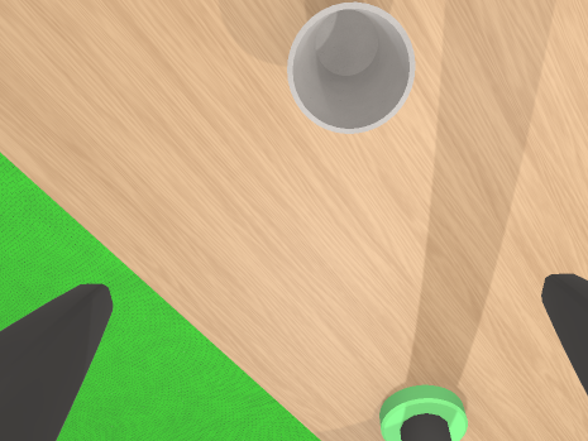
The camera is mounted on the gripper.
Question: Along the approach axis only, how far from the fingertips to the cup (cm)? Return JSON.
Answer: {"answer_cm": 25.6}

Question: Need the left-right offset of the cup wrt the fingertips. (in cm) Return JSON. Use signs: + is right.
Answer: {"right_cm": 2.0}

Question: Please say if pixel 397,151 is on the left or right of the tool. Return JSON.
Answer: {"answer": "right"}

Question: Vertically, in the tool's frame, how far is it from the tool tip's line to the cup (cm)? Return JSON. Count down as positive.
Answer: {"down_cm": -0.8}

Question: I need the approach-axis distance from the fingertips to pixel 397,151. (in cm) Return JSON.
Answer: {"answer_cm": 26.2}

